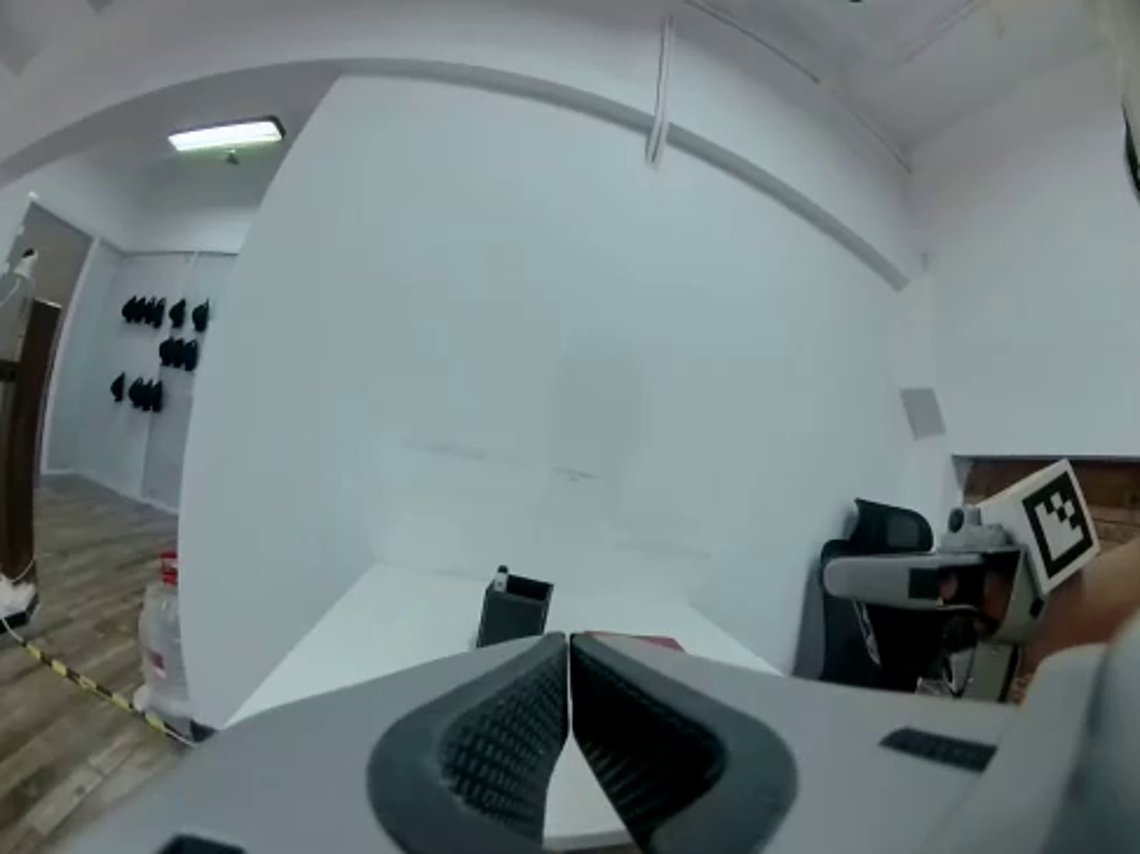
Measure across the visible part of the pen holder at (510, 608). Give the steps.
True size ~ 8.6 cm
Edge pixels: (484, 605), (546, 617)
Size in the image = sqrt((546 - 484)**2 + (617 - 605)**2) = 63 px
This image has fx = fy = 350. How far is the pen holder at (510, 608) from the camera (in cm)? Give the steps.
Distance = focal length * true size / size in the image = 350 * 8.6 / 63 = 47.8 cm
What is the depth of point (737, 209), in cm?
90.8
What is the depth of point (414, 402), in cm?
74.2
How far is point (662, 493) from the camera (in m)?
0.865
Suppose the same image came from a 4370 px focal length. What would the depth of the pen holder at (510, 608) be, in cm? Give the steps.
Distance = focal length * true size / size in the image = 4370 * 8.6 / 63 = 596.5 cm
